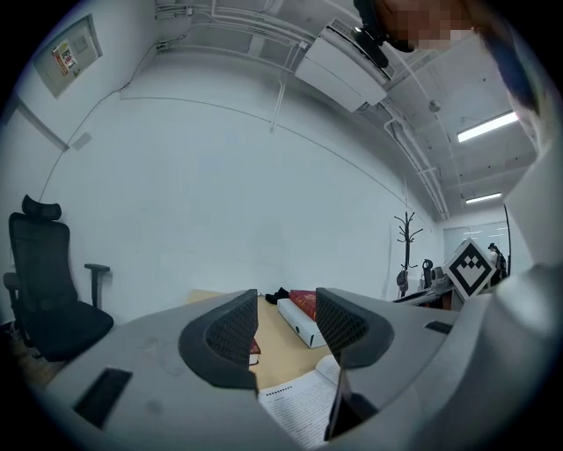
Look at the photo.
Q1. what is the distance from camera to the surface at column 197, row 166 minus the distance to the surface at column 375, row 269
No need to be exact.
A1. -59 cm

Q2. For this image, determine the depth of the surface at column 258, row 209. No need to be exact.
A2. 87 cm

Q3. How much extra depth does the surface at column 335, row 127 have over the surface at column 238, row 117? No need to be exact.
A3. 47 cm

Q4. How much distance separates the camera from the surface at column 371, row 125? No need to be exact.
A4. 177 cm

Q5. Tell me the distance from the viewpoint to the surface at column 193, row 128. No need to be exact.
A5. 73 cm

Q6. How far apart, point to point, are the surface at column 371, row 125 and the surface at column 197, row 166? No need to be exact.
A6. 272 cm

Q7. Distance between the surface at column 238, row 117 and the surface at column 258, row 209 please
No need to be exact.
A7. 79 cm

